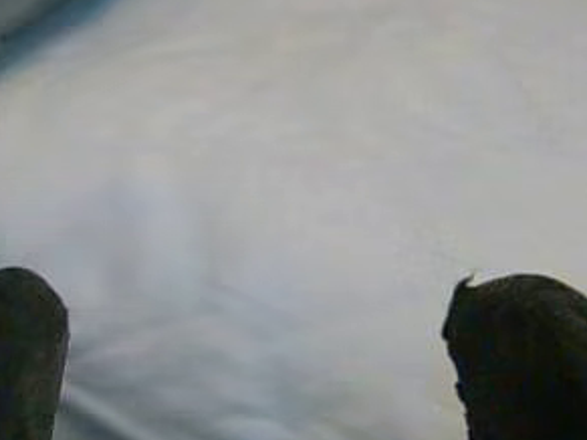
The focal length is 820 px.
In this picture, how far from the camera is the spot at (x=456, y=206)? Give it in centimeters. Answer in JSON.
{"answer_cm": 40.3}

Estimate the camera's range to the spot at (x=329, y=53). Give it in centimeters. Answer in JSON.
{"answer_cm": 50.0}

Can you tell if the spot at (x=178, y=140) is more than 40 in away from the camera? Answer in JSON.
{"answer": false}

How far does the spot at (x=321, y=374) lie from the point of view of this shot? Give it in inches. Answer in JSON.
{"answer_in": 13.9}

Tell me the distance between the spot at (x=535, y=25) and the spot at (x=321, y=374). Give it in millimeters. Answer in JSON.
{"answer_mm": 293}

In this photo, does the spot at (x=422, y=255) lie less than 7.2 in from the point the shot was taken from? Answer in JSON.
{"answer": false}

